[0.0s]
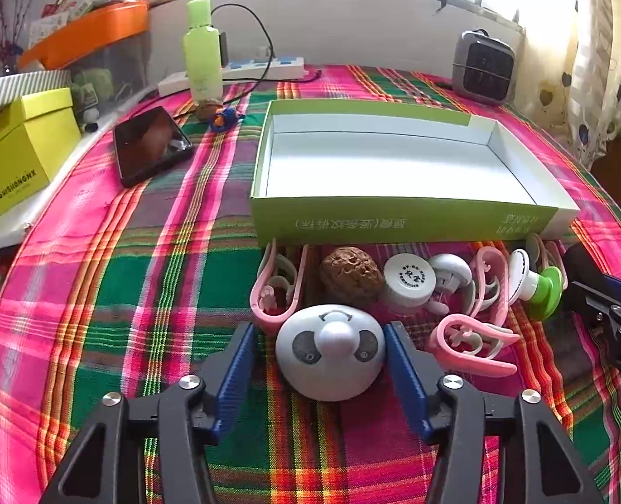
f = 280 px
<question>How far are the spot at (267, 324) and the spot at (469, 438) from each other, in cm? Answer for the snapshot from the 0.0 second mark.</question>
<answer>Looks like 8.6 cm.</answer>
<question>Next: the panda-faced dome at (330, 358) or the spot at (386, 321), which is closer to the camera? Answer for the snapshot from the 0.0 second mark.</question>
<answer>The nearer one is the panda-faced dome at (330, 358).</answer>
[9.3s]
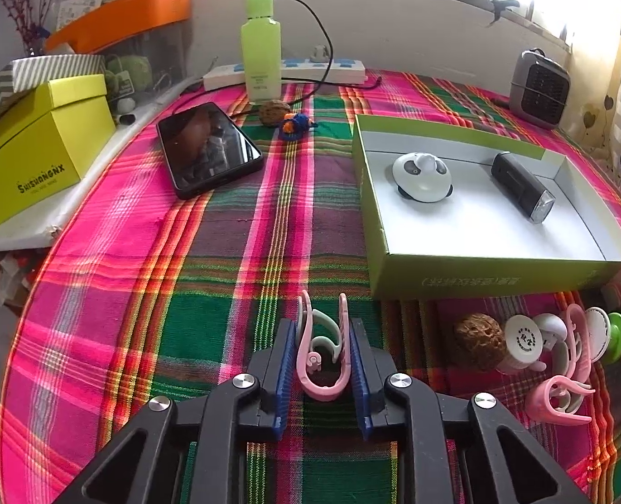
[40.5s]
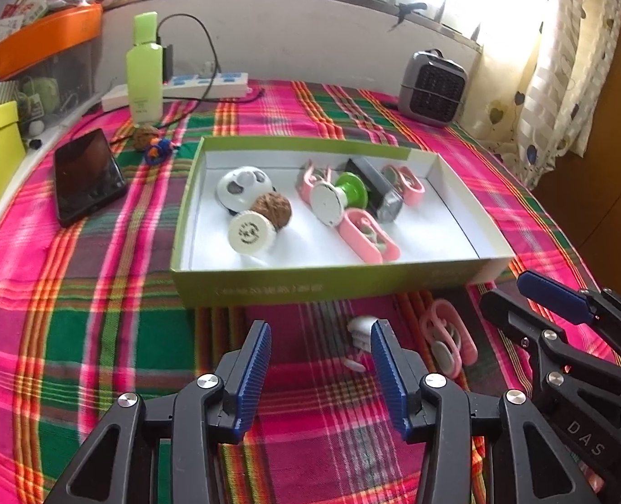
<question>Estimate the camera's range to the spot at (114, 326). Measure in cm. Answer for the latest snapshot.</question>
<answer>Depth: 13.3 cm.</answer>
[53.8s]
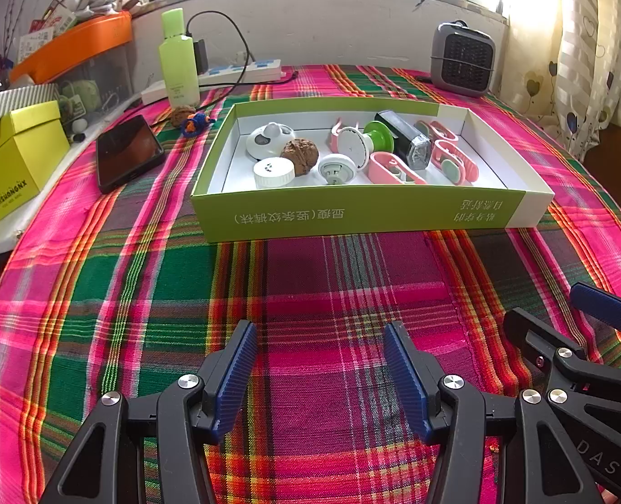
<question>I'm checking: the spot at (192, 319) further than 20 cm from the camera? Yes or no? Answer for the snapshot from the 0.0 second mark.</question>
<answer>No</answer>
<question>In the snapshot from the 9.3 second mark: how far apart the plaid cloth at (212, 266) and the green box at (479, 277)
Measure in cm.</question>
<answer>My estimate is 14.3 cm.</answer>
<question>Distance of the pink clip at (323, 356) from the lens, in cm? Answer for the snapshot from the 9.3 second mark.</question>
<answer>Maybe 12.0 cm.</answer>
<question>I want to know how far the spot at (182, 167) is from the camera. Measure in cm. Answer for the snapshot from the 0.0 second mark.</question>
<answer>The depth is 21.8 cm.</answer>
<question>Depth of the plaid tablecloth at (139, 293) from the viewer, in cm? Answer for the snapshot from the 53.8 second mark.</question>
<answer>The plaid tablecloth at (139, 293) sits about 14.0 cm away.</answer>
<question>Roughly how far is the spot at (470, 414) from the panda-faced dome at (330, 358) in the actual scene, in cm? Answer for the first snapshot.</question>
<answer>~5.3 cm</answer>
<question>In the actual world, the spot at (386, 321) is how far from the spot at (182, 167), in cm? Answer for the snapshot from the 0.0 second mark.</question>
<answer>My estimate is 20.5 cm.</answer>
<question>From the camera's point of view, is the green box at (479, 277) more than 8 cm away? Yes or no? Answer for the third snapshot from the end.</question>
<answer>Yes</answer>
